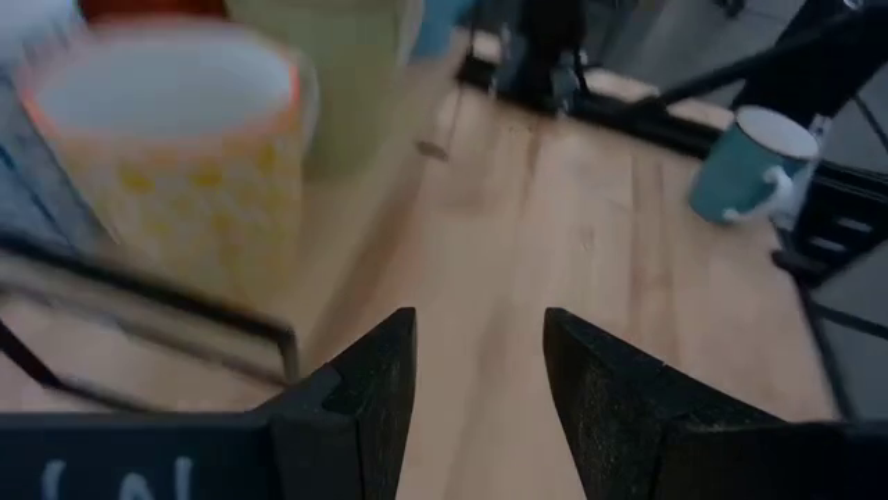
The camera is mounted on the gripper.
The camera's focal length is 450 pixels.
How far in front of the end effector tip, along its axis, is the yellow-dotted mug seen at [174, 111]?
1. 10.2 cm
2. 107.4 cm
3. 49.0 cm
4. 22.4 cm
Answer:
1. 10.2 cm
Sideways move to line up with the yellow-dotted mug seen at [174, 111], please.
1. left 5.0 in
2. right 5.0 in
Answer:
1. left 5.0 in
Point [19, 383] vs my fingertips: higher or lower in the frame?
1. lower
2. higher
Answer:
1. lower
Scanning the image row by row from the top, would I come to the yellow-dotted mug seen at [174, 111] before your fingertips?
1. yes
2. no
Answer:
1. yes
